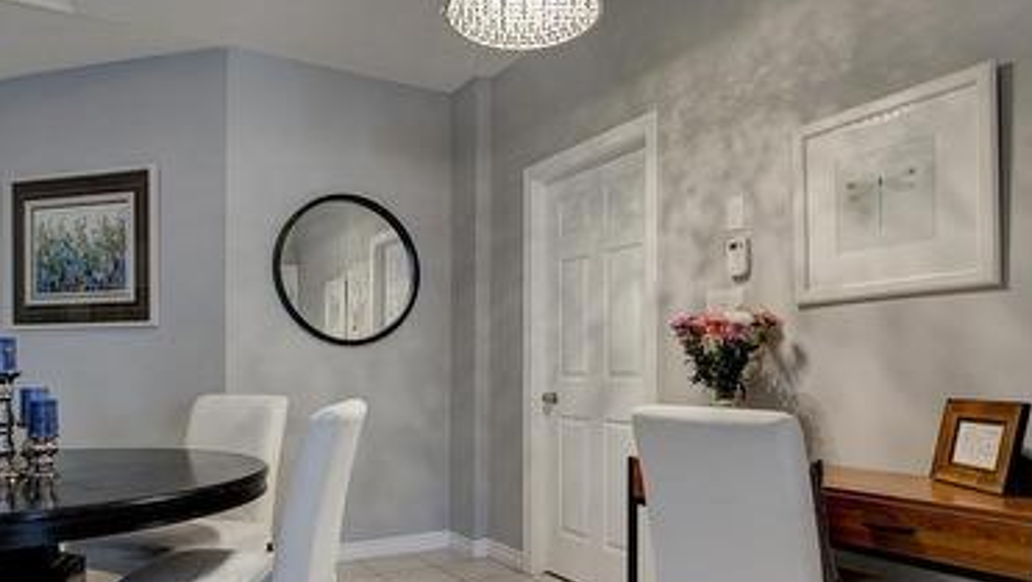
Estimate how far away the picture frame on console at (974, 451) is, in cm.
163.5
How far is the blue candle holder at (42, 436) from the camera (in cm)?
196.9
